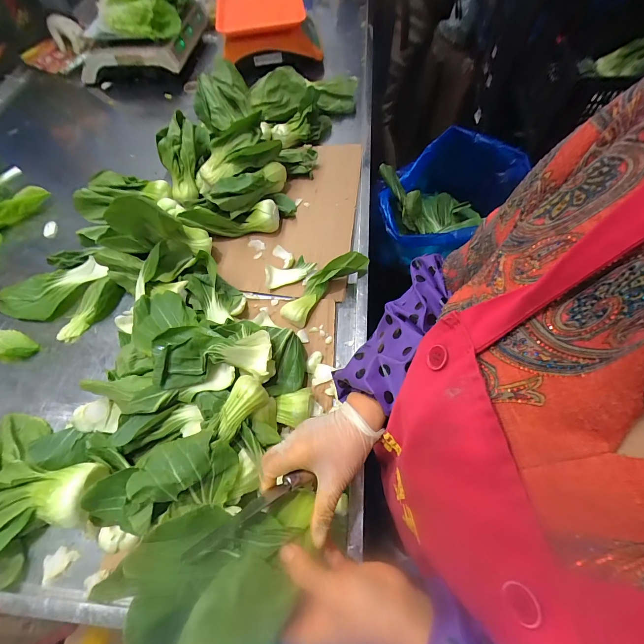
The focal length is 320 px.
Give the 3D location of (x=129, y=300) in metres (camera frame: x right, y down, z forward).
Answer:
(-0.352, -0.039, 0.593)

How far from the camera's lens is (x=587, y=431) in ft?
0.536

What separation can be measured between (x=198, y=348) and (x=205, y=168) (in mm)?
373

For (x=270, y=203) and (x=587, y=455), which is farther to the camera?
(x=270, y=203)

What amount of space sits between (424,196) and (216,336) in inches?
27.78

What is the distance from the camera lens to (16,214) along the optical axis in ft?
2.176

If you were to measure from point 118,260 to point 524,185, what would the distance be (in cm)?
58.5

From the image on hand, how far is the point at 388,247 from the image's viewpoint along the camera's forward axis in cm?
81.6

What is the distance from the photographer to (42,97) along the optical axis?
0.899 meters

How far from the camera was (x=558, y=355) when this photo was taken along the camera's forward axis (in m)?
0.188

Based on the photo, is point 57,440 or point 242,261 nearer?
point 57,440

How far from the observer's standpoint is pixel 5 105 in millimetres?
814

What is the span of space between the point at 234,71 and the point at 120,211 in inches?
15.42

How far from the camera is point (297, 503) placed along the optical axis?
321 millimetres

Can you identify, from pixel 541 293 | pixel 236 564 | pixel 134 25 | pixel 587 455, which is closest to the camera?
pixel 587 455

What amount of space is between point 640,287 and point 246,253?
560 millimetres

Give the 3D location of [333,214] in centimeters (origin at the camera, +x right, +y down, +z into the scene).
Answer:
(2.4, -22.8, 69.0)

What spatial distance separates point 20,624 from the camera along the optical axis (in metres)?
0.376

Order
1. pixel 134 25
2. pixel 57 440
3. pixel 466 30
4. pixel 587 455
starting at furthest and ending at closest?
pixel 466 30
pixel 134 25
pixel 57 440
pixel 587 455

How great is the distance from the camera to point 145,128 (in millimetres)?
973

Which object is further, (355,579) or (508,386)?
(355,579)

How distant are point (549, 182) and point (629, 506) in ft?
0.617

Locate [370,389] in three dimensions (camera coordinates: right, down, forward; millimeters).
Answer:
(47, 67, 319)
